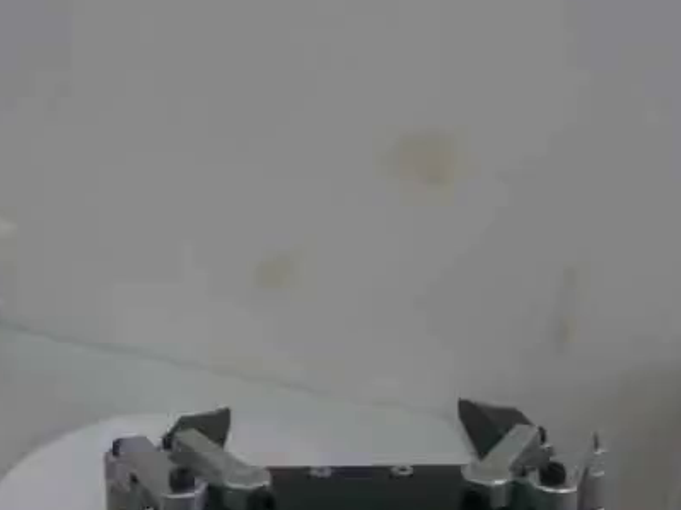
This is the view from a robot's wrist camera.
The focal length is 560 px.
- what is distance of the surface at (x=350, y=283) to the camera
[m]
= 0.684
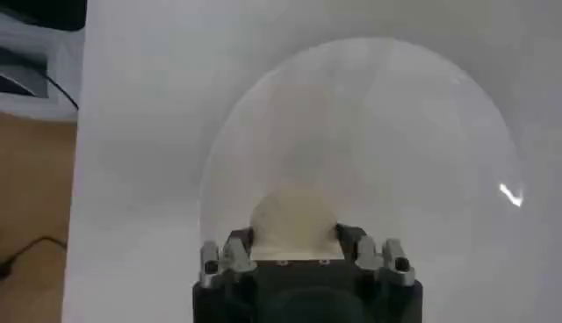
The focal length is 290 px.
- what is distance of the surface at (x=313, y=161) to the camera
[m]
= 0.258
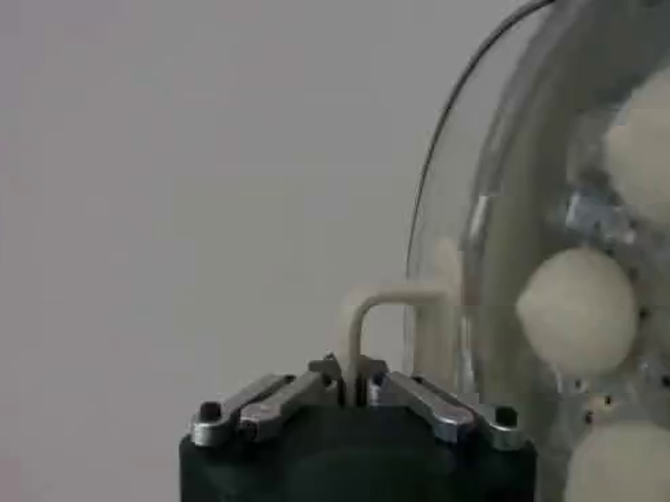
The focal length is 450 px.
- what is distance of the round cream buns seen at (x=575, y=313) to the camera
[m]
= 0.254
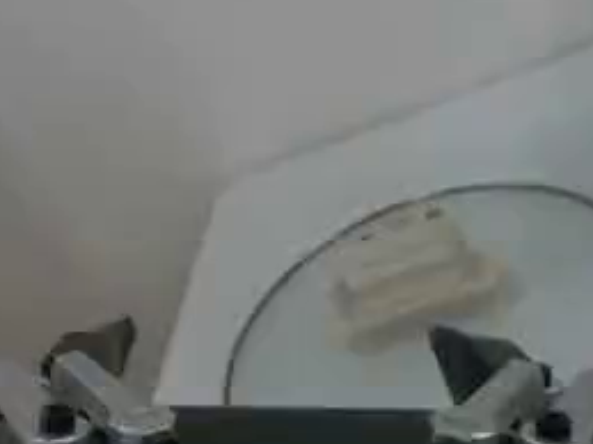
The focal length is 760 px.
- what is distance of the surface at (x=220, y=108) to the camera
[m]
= 0.775
